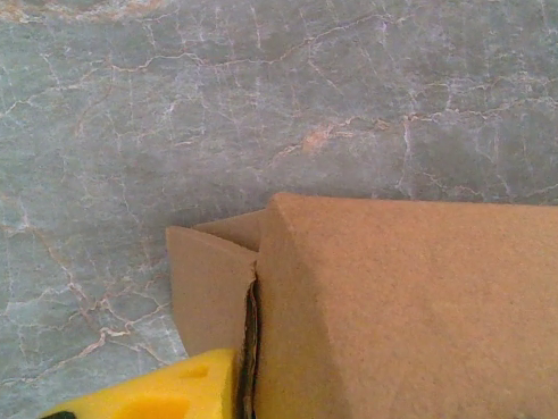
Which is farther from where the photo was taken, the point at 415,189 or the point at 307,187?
the point at 415,189

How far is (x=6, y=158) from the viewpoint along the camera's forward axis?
209 mm

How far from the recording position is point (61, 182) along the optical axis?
0.217 meters

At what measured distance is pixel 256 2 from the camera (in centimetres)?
24.0

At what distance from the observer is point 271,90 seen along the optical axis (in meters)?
0.246

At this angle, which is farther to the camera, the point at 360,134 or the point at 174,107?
the point at 360,134

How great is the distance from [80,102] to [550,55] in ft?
1.002

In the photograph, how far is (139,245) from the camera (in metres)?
0.231

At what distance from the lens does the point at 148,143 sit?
228 millimetres

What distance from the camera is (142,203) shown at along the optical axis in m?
0.230

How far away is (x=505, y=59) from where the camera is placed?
0.294 metres

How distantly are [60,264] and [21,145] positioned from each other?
0.060 meters

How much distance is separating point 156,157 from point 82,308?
8.4 centimetres

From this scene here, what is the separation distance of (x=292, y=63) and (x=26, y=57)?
0.441ft

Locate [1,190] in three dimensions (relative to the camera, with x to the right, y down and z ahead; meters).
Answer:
(-0.131, -0.009, 0.210)

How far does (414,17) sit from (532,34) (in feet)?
0.310

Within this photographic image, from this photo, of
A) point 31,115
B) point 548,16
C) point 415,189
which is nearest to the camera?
point 31,115

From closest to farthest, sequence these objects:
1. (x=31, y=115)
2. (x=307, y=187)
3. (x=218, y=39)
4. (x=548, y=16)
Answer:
1. (x=31, y=115)
2. (x=218, y=39)
3. (x=307, y=187)
4. (x=548, y=16)

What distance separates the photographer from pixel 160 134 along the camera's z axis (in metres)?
0.230

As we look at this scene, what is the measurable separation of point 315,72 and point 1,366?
22.1 centimetres

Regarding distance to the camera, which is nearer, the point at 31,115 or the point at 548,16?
the point at 31,115

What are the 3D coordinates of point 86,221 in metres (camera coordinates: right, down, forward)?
(-0.096, 0.006, 0.222)

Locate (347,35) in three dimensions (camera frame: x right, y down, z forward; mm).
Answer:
(40, -102, 258)
